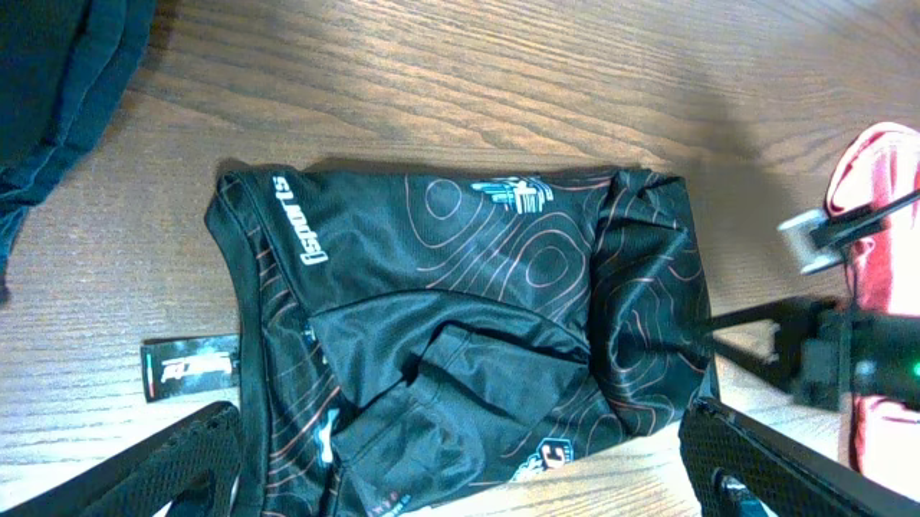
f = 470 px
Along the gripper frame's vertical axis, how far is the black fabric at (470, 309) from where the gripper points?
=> The gripper should go 3.9 inches down.
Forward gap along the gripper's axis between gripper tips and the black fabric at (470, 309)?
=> Something like 7.9 inches.
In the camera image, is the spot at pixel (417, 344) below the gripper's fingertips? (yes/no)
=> No.
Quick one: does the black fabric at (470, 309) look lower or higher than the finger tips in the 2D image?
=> In the 2D image, the black fabric at (470, 309) appears higher than the finger tips.
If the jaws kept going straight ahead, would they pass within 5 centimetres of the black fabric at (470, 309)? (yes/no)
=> no
